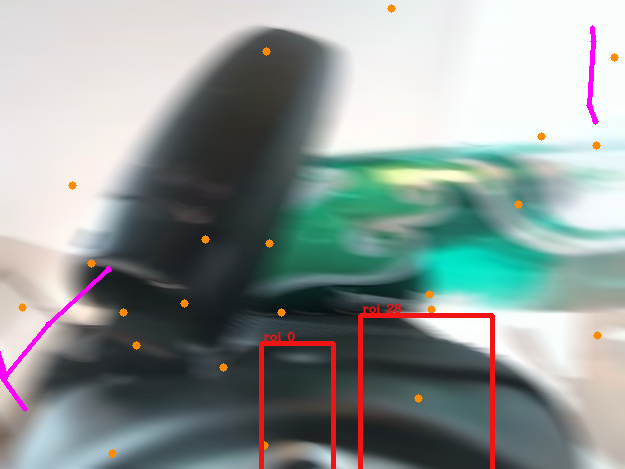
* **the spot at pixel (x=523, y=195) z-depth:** 8.4 centimetres
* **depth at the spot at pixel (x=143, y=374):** 5.2 centimetres
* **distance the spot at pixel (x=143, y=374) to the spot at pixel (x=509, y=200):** 10.0 centimetres
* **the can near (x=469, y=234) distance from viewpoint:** 8.4 centimetres
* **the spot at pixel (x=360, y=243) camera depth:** 8.3 centimetres
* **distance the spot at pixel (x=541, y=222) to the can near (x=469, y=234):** 2.1 centimetres
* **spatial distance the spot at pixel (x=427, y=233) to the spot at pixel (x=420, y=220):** 0.4 centimetres
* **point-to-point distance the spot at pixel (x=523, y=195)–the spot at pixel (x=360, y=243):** 4.9 centimetres
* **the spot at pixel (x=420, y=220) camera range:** 8.3 centimetres
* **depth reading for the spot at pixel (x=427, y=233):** 8.3 centimetres
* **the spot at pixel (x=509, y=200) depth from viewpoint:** 8.4 centimetres
